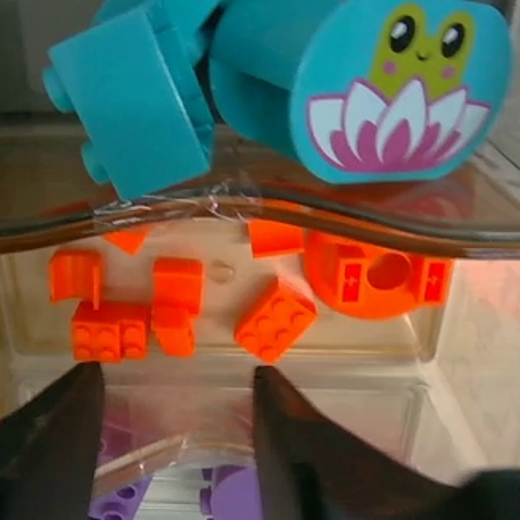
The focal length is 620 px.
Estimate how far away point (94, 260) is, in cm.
19.9
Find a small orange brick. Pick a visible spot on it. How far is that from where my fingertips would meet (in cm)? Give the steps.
Where the fingertips would meet: at (175, 375), depth ≈ 14.9 cm
Small orange brick: at (282, 314), depth ≈ 19.9 cm
Ahead = object depth − fingertip depth = 19.9 − 14.9 = 5.0 cm
Right of the fingertips ≈ 3.2 cm
Down from the fingertips ≈ -1.4 cm
Distance = √(ahead² + right² + down²) = √(5.0² + 3.2² + (-1.4)²) = 6.1 cm
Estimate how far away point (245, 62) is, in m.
0.127
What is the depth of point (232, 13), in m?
0.132
